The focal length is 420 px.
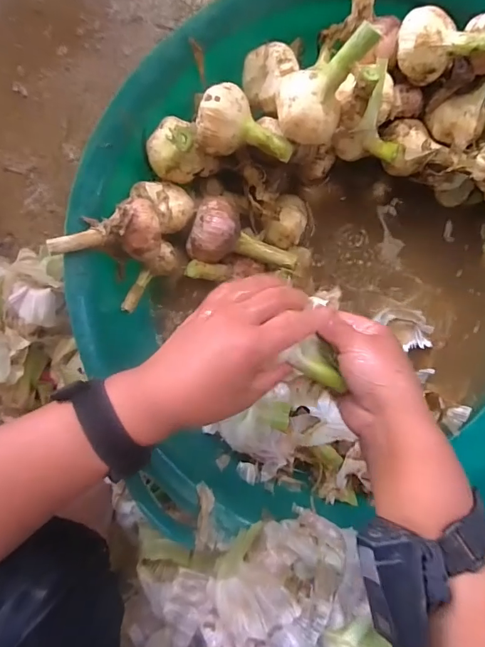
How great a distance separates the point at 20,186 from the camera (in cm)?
54.1

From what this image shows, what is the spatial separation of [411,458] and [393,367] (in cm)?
6.3

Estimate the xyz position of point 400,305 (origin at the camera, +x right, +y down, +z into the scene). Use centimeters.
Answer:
(18.5, -2.2, 49.6)

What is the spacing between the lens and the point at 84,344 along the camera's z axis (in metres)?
0.395

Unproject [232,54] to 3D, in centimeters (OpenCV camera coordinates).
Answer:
(-1.0, -25.3, 39.9)

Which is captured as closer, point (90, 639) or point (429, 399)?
point (90, 639)

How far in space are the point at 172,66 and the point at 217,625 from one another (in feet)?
1.534

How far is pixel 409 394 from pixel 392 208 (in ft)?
0.979

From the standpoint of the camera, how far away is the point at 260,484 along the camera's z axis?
448mm

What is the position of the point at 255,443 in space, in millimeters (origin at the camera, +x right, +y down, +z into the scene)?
(14, 124, 437)

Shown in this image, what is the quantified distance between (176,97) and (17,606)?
0.407 meters

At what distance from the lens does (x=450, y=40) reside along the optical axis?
0.358 meters

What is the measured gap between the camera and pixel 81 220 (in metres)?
0.379

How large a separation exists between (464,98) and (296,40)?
169 mm

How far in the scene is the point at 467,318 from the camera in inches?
19.68

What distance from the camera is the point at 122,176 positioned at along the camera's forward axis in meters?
0.401

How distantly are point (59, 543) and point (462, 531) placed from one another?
0.264 meters

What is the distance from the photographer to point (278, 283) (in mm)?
311

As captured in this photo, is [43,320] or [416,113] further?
[43,320]

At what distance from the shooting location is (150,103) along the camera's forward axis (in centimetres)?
38.8

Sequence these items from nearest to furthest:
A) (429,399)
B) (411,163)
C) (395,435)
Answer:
(395,435) → (411,163) → (429,399)

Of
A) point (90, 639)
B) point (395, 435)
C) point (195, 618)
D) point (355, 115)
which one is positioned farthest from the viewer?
point (355, 115)

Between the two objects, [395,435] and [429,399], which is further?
[429,399]
